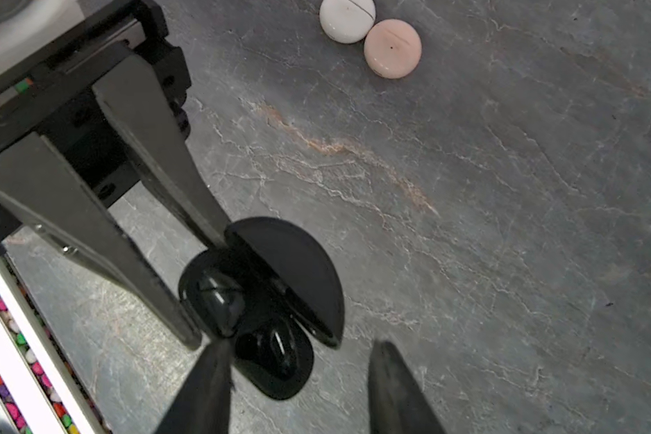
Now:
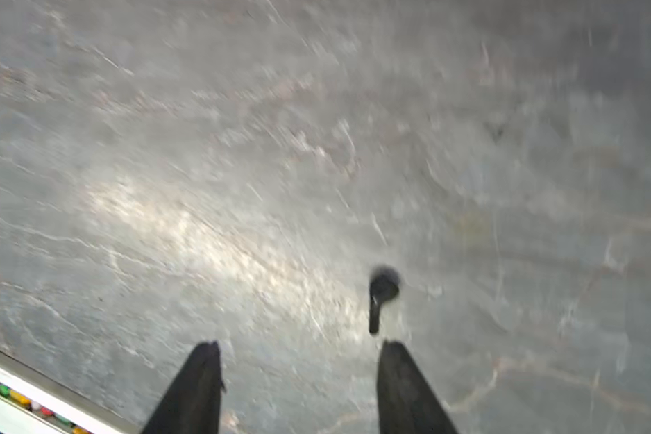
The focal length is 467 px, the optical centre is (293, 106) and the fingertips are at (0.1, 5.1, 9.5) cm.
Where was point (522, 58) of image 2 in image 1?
[559, 393]
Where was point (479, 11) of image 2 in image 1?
[542, 345]
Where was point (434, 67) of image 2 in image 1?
[499, 364]
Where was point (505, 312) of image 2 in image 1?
out of view
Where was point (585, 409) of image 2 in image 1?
out of view
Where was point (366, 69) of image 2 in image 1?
[454, 338]
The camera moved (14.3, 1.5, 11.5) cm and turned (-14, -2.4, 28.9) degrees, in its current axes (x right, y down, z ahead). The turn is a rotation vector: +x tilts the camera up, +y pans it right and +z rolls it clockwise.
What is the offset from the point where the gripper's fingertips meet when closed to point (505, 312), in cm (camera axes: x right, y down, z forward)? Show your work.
Same point in image 1: out of view, so can't triangulate
Depth by eye ≈ 25.7 cm
Right of the camera ≈ 11.7 cm
Down from the camera ≈ 10.6 cm
From the fingertips = (right, down, depth) - fingertips = (11.7, 10.6, 25.7) - (0.1, 5.1, 9.5) = (11.6, 5.5, 16.2) cm
Is that point where the fingertips would close? no
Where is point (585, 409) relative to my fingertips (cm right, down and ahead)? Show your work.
Same point in image 1: out of view, so can't triangulate
Depth by eye ≈ 25.3 cm
Right of the camera ≈ 15.8 cm
Down from the camera ≈ 15.3 cm
From the fingertips = (right, down, depth) - fingertips = (15.8, 15.3, 25.3) - (0.1, 5.1, 9.5) = (15.7, 10.2, 15.8) cm
Is that point where the fingertips would close? no
